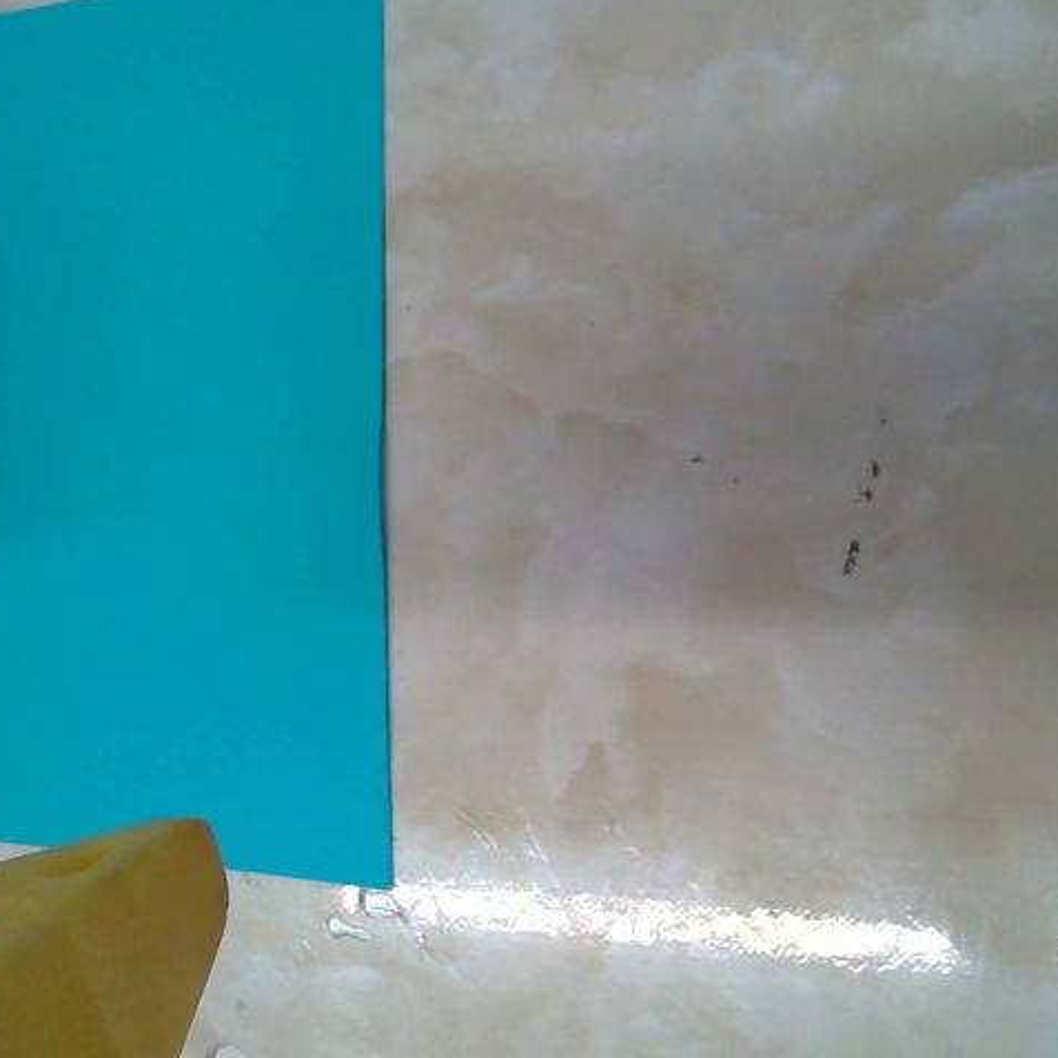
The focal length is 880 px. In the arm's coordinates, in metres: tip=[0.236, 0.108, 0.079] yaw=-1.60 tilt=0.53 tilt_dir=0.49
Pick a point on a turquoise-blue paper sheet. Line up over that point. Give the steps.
Turquoise-blue paper sheet: at (163, 564)
Going straight down, the gripper lands at: (756, 727)
Offset right in the picture ≈ -0.134 m
Offset up in the picture ≈ 0.029 m
Picture right, in the arm's axes = (cos(yaw), sin(yaw)) = (cos(-1.60), sin(-1.60)) = (-0.029, -1.000)
Picture up, in the arm's axes = (-sin(yaw), cos(yaw)) = (1.000, -0.029)
Move = offset right · picture right + offset up · picture up = -0.134 · (-0.029, -1.000) + 0.029 · (1.000, -0.029) = (0.033, 0.133) m
Target = tip + move = (0.236, 0.108) + (0.033, 0.133) = (0.269, 0.241) m
Distance to move = √(0.033² + 0.133²) = 0.137 m
Lined up already (within 0.02 m)? 0.137 ≥ 0.02, so no
